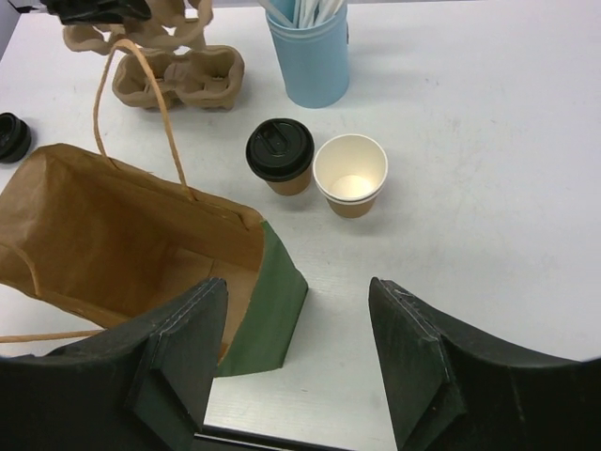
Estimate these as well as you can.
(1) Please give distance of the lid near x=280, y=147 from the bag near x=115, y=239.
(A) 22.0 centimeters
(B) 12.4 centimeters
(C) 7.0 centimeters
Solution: A
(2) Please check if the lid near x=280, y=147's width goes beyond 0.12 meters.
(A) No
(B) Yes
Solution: A
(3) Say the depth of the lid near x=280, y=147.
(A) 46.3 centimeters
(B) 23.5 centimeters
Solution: A
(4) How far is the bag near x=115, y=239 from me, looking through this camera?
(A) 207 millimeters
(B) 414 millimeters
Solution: B
